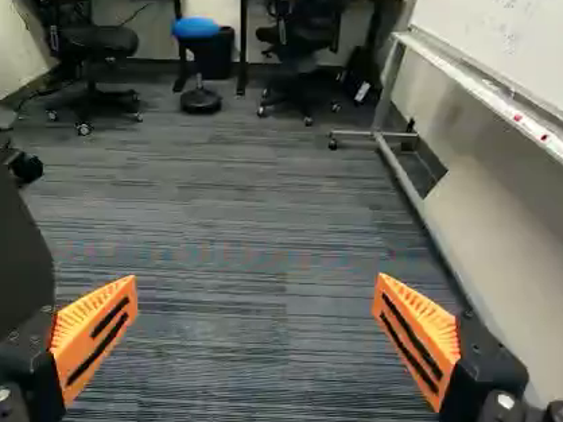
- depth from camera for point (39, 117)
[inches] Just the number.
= 83.3
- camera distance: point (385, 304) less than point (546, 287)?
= yes
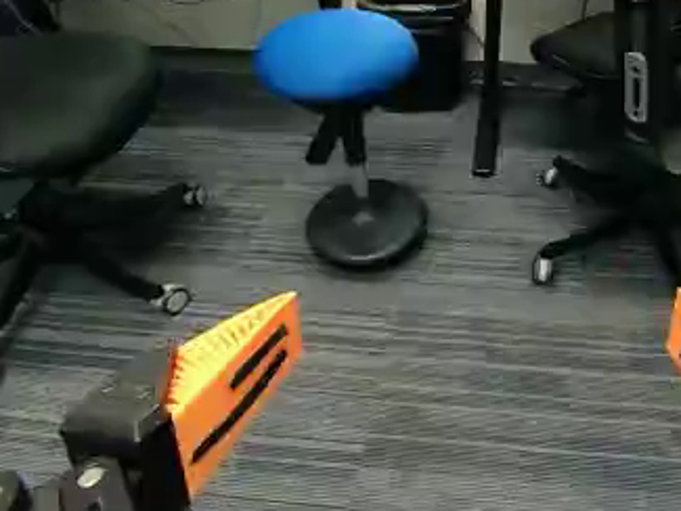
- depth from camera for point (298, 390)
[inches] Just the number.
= 45.0
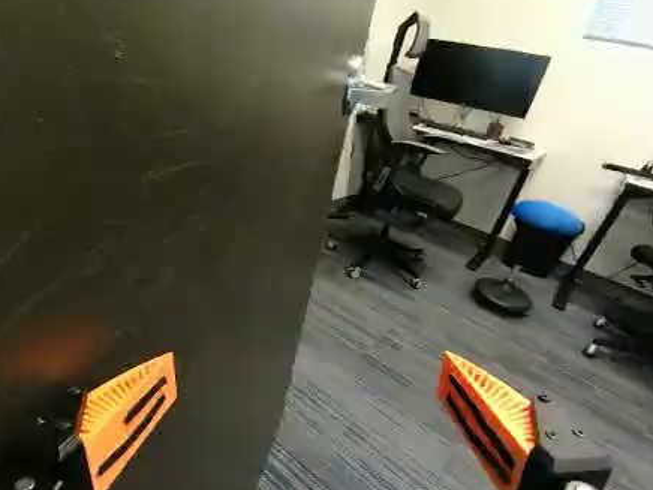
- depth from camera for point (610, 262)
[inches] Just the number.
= 101.7
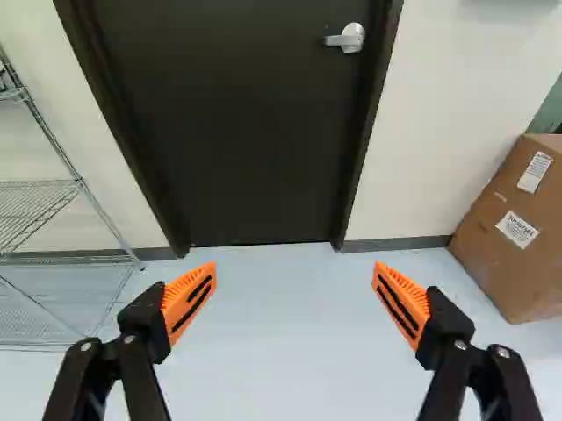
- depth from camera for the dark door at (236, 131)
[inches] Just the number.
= 35.6
